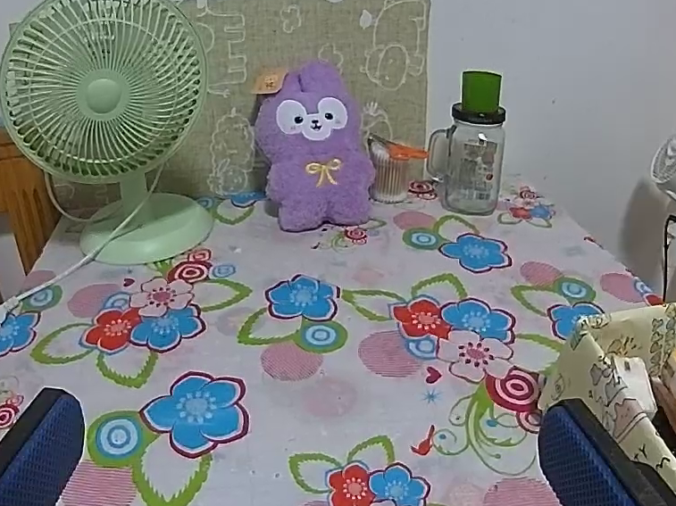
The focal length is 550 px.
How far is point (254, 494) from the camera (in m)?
0.342
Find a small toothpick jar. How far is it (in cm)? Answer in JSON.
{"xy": [392, 181], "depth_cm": 75.1}
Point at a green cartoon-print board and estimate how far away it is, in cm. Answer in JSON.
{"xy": [392, 38], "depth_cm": 74.5}
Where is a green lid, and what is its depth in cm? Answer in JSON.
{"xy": [480, 91], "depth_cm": 65.8}
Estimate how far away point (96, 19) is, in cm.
47.0
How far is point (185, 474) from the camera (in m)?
0.357
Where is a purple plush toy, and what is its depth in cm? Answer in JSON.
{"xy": [316, 150], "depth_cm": 67.5}
